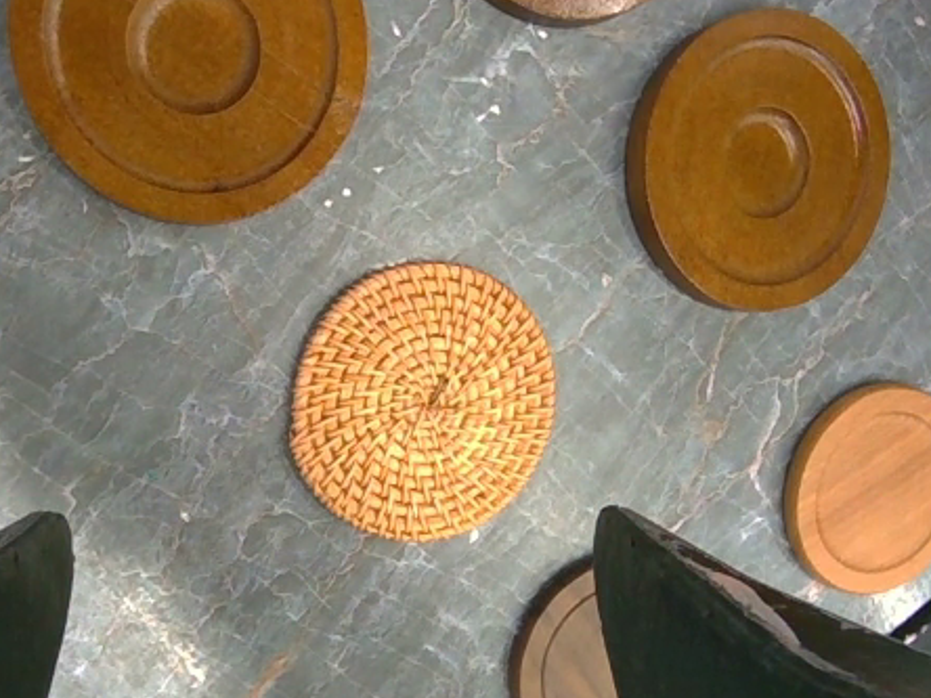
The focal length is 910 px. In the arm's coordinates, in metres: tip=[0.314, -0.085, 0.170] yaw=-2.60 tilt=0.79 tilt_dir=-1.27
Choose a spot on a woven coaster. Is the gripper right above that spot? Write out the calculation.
Woven coaster: at (426, 361)
Going straight down, the gripper lands at: (222, 414)
Offset right in the picture ≈ 0.071 m
Offset up in the picture ≈ 0.017 m
Picture right, in the arm's axes = (cos(yaw), sin(yaw)) = (cos(-2.60), sin(-2.60)) = (-0.857, -0.516)
Picture up, in the arm's axes = (-sin(yaw), cos(yaw)) = (0.516, -0.857)
Move = offset right × picture right + offset up × picture up = 0.071 × (-0.857, -0.516) + 0.017 × (0.516, -0.857) = (-0.052, -0.051) m
Goal = tip + move = (0.314, -0.085) + (-0.052, -0.051) = (0.262, -0.136) m
Length of the move = √((-0.052)² + (-0.051)²) = 0.073 m
Lined up (within 0.02 m)? 0.073 ≥ 0.02, so no
